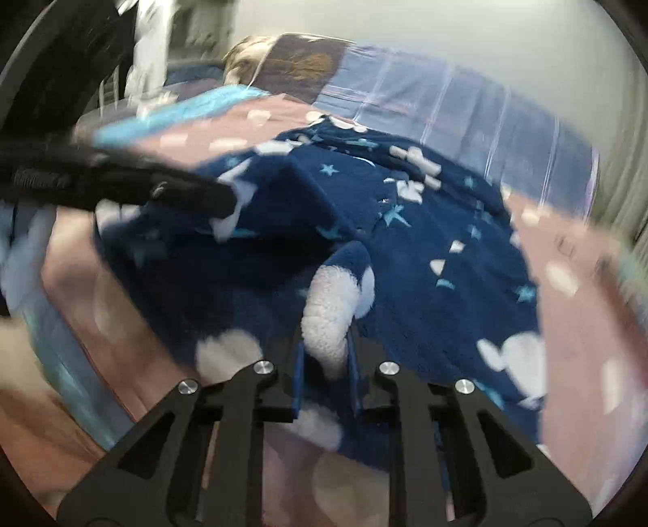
Query: Point (190, 193) is less than 5.7 inches from camera, true?
Result: Yep
Query: please estimate depth for point (367, 153)
I need it in inches.
Result: 14.7
Query: Which is the closer of the two, point (505, 225) or point (255, 366)?
Result: point (255, 366)
Query: Calculate the distance from point (190, 193) to point (367, 153). I need it in inches.
Result: 13.3
